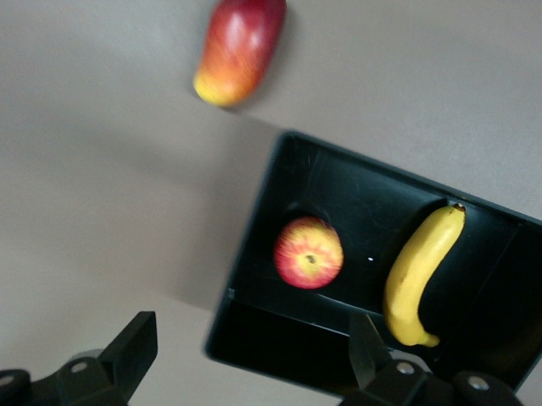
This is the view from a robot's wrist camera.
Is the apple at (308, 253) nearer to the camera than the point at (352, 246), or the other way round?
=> the apple at (308, 253)
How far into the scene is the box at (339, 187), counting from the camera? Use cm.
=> about 38.0 cm
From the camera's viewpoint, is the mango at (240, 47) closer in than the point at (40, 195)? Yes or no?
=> yes
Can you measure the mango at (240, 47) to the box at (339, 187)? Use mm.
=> about 182 mm
